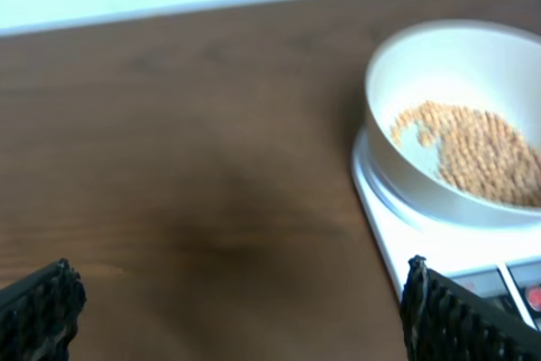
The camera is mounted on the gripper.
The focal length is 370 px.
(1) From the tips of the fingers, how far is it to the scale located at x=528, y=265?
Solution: 27.4 centimeters
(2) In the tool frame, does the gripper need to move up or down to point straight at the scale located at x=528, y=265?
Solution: down
